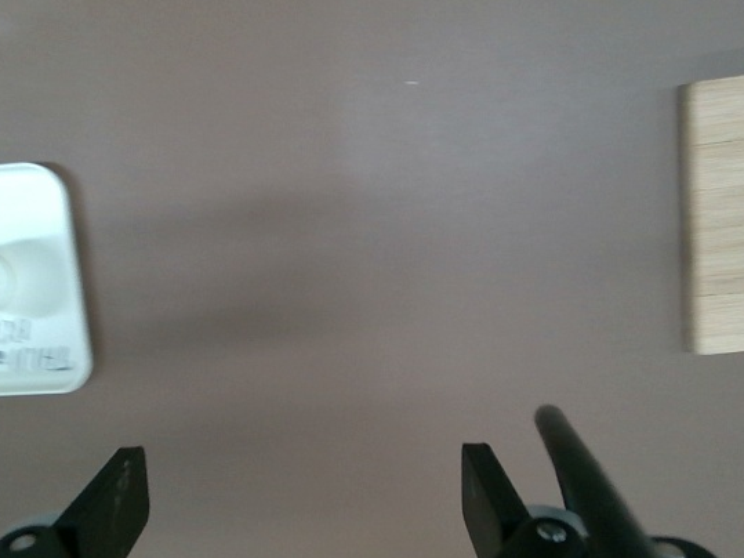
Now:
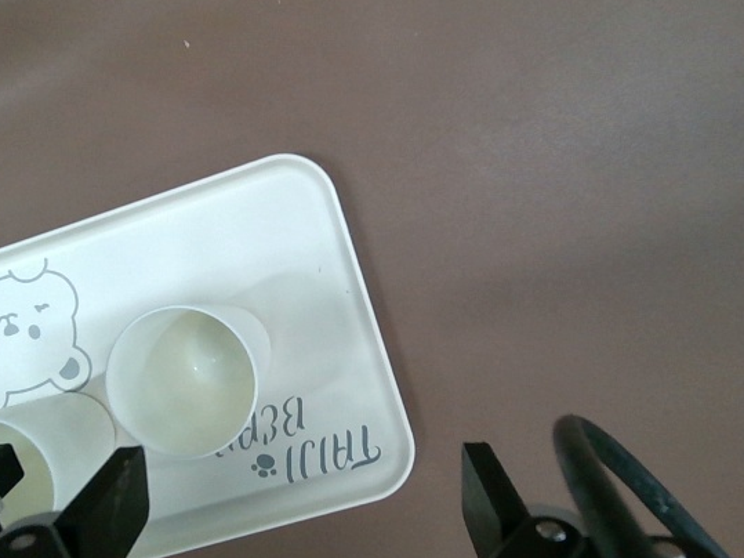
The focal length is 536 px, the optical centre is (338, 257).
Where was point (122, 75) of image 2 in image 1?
out of view
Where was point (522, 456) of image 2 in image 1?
[160, 388]
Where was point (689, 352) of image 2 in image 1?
[273, 349]
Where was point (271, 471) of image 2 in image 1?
[2, 362]
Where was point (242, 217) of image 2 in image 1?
[6, 195]
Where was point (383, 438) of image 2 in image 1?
[75, 357]
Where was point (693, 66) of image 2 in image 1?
[315, 170]
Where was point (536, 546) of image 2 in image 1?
on the gripper
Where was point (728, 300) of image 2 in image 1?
[303, 323]
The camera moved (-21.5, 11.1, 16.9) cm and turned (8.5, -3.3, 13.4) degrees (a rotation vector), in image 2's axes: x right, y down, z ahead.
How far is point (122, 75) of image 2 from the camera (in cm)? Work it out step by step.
In image 1: out of view, so can't triangulate
Depth by eye ≈ 34.4 cm
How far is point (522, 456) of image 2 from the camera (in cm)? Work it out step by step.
In image 1: (160, 388)
Lens distortion: small
Without the rotation = (160, 388) rotated by (-8.5, 3.3, -13.4) degrees = (231, 509)
Parallax in x = 231 - 522 = -291 px
Pixels from centre = 231 - 338 = -107 px
Depth = (focal length · move right - pixels from centre · move ahead) / parallax = (536 · (-21.5) - (-107) · 16.9) / (-291) = (-11524 - (-1808.3)) / (-291) = -9715.7 / (-291) = 33.4 cm
